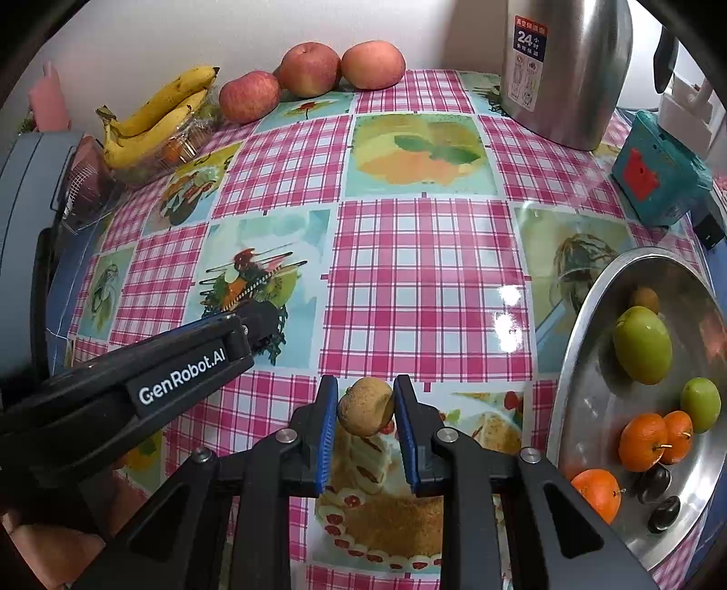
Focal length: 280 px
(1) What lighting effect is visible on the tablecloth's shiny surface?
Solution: Bright glare spots
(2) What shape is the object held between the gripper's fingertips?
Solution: It is roughly round, like a small ball.
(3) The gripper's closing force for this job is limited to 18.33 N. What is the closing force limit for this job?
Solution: 18.33 N
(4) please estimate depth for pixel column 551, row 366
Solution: 13.2 centimetres
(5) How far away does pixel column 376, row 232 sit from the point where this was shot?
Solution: 17.9 centimetres
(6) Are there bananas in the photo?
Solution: Yes, there are bananas at the upper left.
